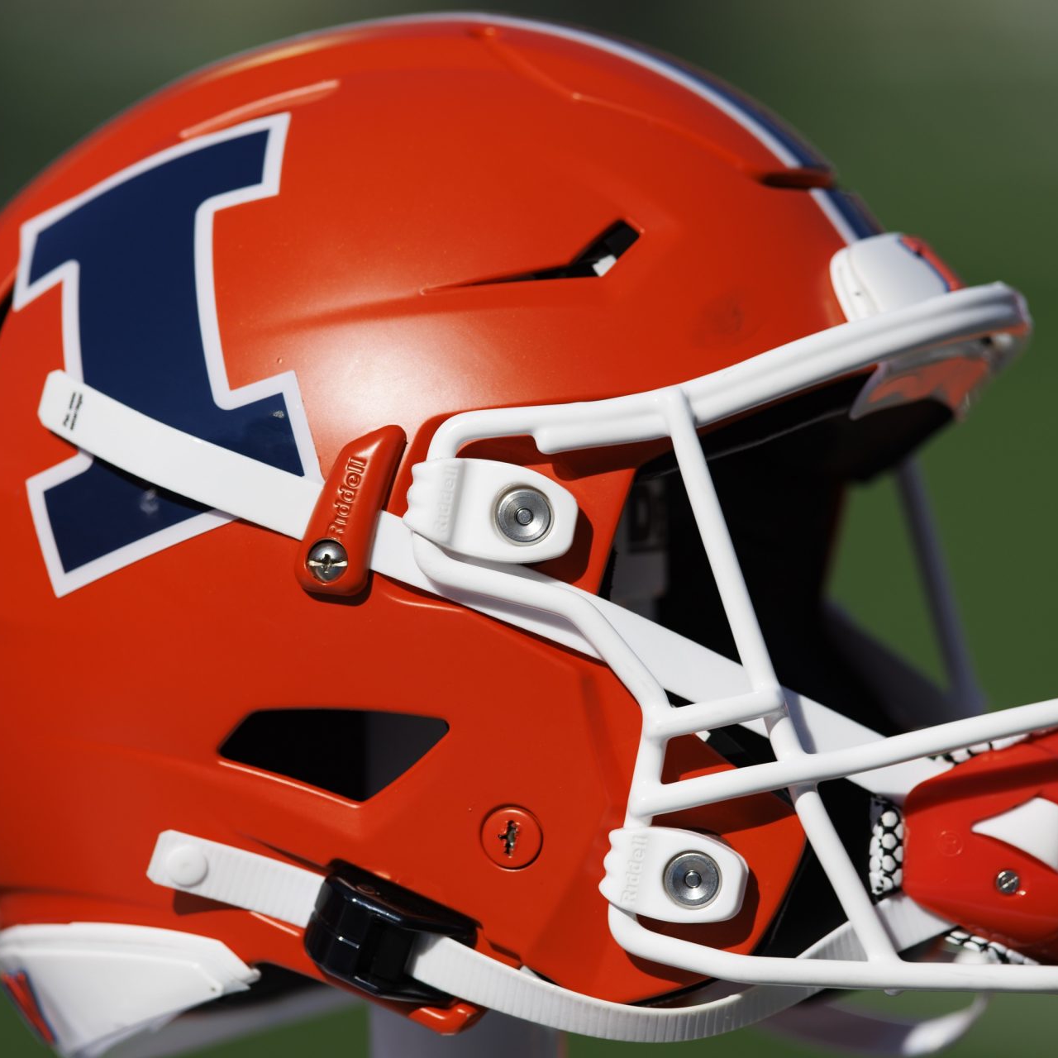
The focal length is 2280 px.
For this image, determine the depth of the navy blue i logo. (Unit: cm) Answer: 57.7 cm
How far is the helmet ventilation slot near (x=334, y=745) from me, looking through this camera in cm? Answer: 61.1 cm
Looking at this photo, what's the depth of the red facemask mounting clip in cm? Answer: 55.4 cm
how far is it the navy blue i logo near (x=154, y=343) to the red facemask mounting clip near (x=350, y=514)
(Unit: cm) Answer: 7.1 cm
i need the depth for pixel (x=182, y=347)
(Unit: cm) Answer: 57.4 cm
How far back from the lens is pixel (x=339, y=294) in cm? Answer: 56.9 cm
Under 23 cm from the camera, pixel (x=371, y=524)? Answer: No
